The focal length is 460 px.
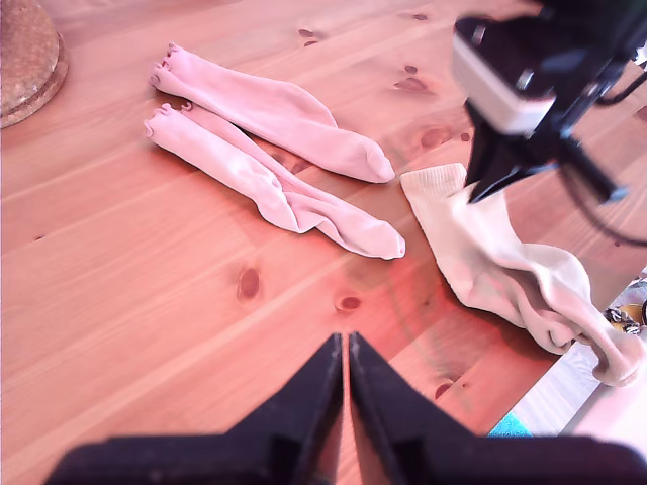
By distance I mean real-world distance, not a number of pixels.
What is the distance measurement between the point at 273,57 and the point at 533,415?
0.431 m

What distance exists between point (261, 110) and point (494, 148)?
0.737ft

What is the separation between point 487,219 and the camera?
418mm

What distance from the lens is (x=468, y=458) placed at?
0.178 ft

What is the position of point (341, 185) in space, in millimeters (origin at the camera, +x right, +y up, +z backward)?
(10, 60, -435)

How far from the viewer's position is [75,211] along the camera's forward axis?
1.201ft

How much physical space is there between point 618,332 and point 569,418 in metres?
0.079

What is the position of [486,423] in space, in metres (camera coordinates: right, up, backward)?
(0.120, -0.135, -0.353)

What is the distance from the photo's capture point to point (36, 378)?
11.95 inches

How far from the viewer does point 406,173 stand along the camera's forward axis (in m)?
0.433

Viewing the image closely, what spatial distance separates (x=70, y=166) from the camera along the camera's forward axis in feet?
1.263

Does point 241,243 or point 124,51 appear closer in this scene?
point 241,243

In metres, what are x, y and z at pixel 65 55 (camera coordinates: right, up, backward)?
(-0.251, 0.183, -0.434)

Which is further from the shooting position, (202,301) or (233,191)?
(233,191)

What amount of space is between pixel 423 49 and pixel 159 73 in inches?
12.39

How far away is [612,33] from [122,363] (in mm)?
371

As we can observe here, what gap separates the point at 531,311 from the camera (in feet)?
1.230

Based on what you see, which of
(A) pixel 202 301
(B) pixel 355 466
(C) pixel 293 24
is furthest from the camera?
(C) pixel 293 24

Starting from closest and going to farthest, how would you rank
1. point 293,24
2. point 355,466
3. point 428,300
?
point 355,466 < point 428,300 < point 293,24

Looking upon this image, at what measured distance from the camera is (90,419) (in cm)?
29.9

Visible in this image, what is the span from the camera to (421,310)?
1.273 feet

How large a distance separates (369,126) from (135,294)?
283 millimetres
